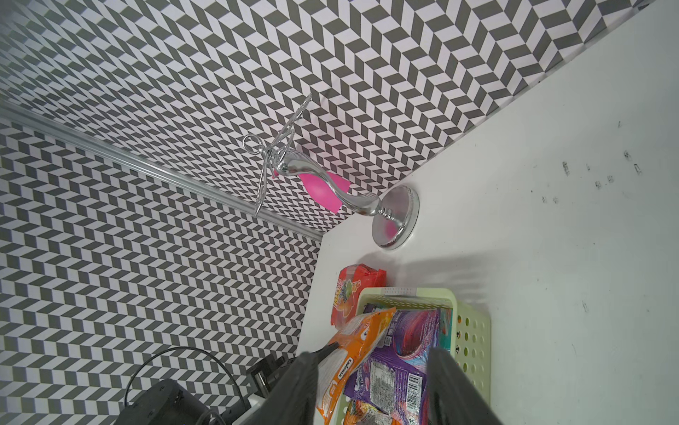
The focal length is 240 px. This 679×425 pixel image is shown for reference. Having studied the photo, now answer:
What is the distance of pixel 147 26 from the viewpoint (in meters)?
0.406

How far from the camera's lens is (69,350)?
54.3cm

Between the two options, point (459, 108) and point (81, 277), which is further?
point (81, 277)

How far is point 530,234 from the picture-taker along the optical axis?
29.8cm

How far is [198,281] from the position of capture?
0.721 meters

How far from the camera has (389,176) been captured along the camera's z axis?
61.9cm

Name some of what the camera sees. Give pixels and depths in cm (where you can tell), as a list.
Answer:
- purple packet (389, 372): 30.1 cm
- pale yellow-green basket (474, 331): 27.6 cm
- chrome stand (394, 217): 51.5 cm
- red fruit-printed bag (353, 291)

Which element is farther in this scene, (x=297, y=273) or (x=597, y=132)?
(x=297, y=273)

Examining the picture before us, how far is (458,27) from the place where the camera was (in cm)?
34.1

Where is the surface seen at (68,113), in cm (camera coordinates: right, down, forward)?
(-70.9, -24.9, 59.9)

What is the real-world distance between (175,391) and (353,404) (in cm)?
23.3

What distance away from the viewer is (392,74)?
0.414 m

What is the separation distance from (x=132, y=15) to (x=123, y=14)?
1.5cm

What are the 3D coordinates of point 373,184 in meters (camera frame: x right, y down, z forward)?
(0.069, -0.089, 0.658)

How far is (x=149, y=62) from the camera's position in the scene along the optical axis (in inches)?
18.07

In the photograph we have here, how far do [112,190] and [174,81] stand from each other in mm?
399

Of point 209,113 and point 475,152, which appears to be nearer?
point 475,152

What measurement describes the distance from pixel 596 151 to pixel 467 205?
0.158m
